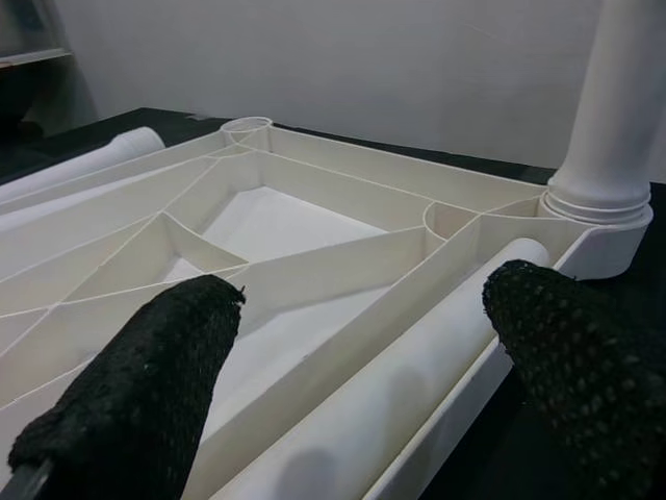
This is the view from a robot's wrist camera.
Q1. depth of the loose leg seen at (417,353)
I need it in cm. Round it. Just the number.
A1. 15

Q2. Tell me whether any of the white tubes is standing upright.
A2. Yes, one is upright.

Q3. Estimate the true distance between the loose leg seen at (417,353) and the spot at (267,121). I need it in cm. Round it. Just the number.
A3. 34

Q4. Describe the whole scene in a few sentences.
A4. A white plastic piece with raised ribs, which looks like an upturned tabletop, lies on a dark surface in front of a pale wall. One white tube stands upright at its right corner, while others lie down along its edge and at the left. Two dark, textured gripper fingers reach in from the bottom of the view.

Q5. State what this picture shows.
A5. The picture shows two black gripper fingers in front of a ribbed white plastic panel with white leg-like tubes, resting on a dark surface.

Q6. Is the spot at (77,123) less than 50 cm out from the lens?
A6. no

